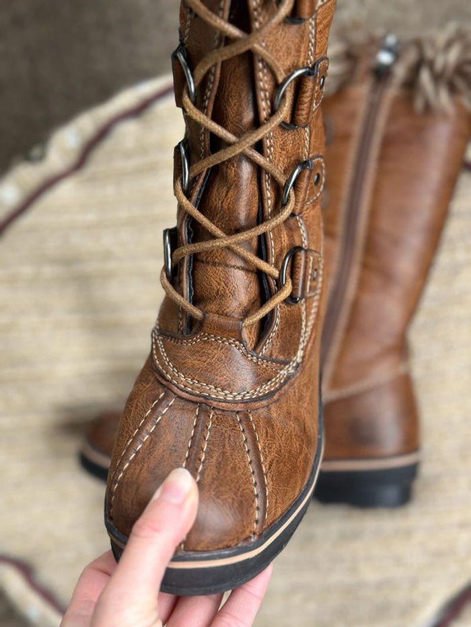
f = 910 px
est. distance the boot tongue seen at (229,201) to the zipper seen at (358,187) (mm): 205
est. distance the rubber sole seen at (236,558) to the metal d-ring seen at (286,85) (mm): 204
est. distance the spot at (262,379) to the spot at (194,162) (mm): 103
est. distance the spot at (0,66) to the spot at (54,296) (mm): 251
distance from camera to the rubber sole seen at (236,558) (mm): 392
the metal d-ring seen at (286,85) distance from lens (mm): 383
